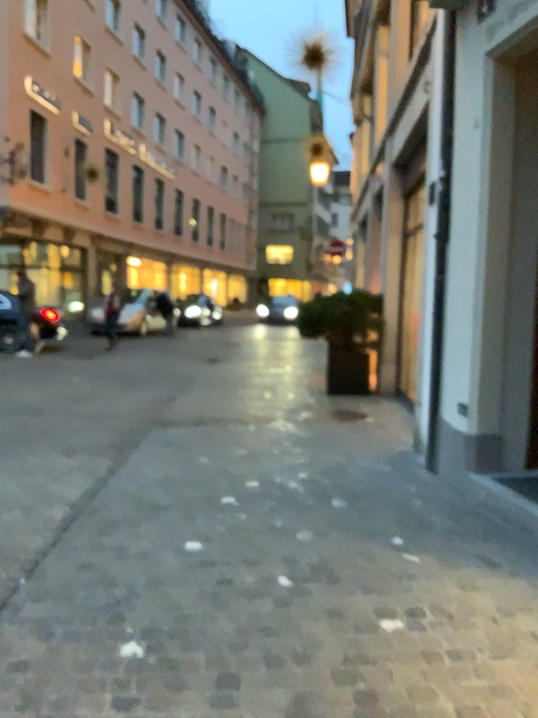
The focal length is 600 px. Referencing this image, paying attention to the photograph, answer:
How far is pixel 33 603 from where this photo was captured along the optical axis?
2564mm

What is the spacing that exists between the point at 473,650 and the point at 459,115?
3.29m

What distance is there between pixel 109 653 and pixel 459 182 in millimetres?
3414

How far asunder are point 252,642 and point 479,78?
137 inches

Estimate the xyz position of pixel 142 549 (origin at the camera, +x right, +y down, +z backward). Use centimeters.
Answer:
(-64, 101, -309)

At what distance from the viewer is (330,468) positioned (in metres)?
4.59

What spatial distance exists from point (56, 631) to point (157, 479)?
1.96 meters

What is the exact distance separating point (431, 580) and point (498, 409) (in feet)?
5.22

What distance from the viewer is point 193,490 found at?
4.05 meters

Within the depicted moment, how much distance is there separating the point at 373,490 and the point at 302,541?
996mm

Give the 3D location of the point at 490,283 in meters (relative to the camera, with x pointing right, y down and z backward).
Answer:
(1.42, -0.43, -3.85)

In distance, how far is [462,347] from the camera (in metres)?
4.03

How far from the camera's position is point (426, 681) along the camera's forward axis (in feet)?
6.64

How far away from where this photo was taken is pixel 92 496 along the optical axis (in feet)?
12.8

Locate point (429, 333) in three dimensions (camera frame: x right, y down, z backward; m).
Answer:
(1.24, -0.13, -4.64)

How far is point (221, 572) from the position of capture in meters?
2.84

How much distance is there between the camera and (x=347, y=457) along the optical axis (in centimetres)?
491

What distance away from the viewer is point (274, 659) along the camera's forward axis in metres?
2.16

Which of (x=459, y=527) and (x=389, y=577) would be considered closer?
(x=389, y=577)
